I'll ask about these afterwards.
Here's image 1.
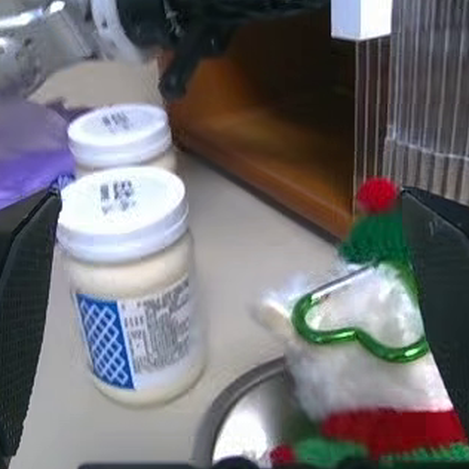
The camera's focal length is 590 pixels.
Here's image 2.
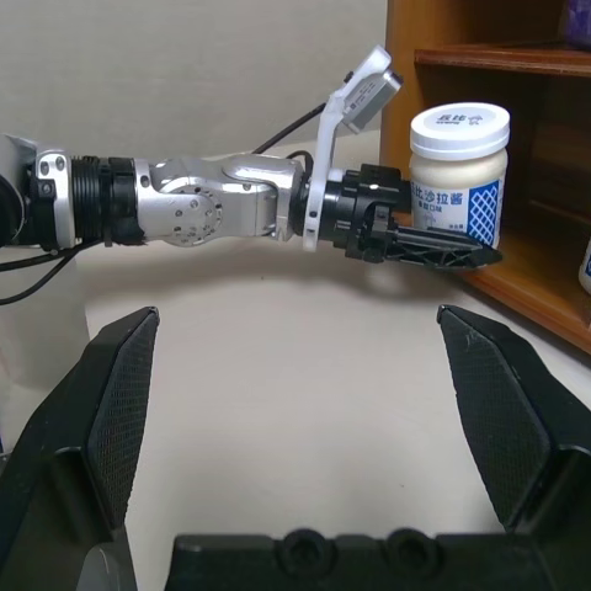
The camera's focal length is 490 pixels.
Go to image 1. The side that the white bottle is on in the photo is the left.
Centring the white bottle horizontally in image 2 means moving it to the left.
